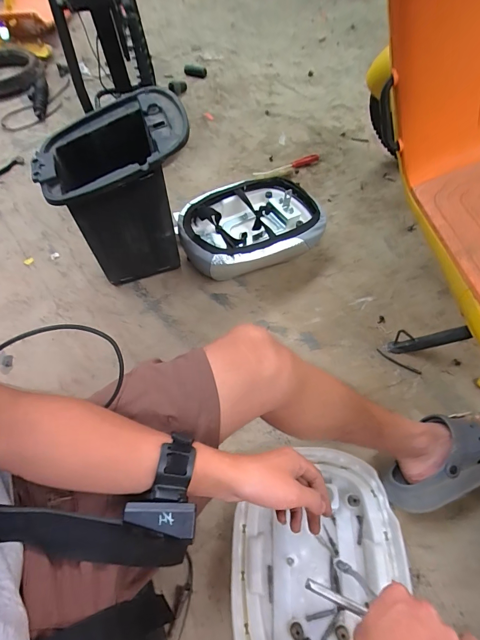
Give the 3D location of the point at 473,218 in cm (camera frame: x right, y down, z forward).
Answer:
(44.4, -19.2, 64.4)

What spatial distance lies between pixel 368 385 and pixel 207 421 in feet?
1.47

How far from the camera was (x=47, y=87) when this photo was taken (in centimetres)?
120.7

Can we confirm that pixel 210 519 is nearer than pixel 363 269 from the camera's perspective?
Yes

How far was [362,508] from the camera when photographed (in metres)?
0.60

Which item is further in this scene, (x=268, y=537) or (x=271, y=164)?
(x=271, y=164)

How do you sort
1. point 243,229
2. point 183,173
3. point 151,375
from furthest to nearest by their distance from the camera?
point 183,173 → point 243,229 → point 151,375

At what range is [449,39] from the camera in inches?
23.25

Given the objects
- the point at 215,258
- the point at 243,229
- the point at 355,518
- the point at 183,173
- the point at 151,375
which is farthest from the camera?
the point at 183,173

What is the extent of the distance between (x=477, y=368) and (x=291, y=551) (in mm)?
535

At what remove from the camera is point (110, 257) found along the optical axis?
75.9 cm

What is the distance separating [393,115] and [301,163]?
1.334ft

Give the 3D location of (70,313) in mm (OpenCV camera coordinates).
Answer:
(-413, -16, 826)

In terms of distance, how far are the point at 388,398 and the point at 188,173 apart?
829 millimetres

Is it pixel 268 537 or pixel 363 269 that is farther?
pixel 363 269

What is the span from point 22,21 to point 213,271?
58.53 inches

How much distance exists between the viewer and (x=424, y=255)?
89.5cm

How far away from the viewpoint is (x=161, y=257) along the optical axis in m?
0.79

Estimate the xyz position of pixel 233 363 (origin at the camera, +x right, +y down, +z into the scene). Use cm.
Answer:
(-0.8, 5.5, 42.6)

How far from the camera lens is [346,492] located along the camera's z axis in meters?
0.61

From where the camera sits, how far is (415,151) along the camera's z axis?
2.303 ft

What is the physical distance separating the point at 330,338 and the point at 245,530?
0.42m

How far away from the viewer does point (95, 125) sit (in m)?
0.67
